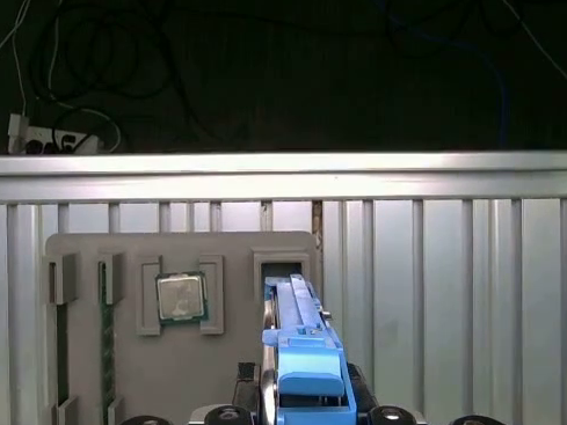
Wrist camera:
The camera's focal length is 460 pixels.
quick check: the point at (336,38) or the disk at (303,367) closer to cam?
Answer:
The nearer one is the disk at (303,367).
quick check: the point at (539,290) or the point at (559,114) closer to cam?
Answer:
The nearer one is the point at (539,290).
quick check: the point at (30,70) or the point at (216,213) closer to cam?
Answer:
The nearer one is the point at (216,213).
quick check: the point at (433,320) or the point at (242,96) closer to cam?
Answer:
The nearer one is the point at (433,320).
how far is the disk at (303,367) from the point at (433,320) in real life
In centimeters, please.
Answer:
27.1 centimeters
